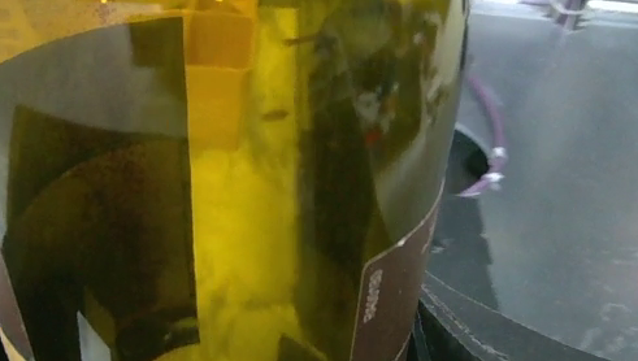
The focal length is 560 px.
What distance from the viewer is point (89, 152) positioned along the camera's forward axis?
5.8 cm

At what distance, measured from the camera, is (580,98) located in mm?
605

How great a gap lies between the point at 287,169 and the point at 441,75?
0.071 ft

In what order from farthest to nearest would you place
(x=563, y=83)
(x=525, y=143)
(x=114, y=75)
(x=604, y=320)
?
1. (x=563, y=83)
2. (x=525, y=143)
3. (x=604, y=320)
4. (x=114, y=75)

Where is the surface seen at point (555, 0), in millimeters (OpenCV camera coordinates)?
(281, -217, 719)

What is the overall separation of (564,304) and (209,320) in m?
0.402

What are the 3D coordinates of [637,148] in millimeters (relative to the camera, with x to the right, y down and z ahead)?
(291, -29, 559)

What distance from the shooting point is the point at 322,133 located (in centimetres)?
6.2

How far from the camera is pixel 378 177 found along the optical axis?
0.067 metres

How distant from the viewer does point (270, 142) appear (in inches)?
2.37

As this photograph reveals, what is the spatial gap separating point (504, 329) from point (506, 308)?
1.094 feet

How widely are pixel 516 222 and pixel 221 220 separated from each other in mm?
437

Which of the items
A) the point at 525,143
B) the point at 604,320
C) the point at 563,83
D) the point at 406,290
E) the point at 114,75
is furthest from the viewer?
the point at 563,83

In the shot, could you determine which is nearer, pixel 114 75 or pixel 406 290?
pixel 114 75

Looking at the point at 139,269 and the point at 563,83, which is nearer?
the point at 139,269

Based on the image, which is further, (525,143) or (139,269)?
(525,143)

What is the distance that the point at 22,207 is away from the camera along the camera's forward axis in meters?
0.060

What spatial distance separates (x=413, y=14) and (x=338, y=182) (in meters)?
0.020

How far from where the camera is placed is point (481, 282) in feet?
1.373

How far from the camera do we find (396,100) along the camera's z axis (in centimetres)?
6.5

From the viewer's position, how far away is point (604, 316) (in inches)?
16.34

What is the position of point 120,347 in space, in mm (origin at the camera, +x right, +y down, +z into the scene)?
(-24, 21, 66)

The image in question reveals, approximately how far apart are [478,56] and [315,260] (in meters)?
0.607
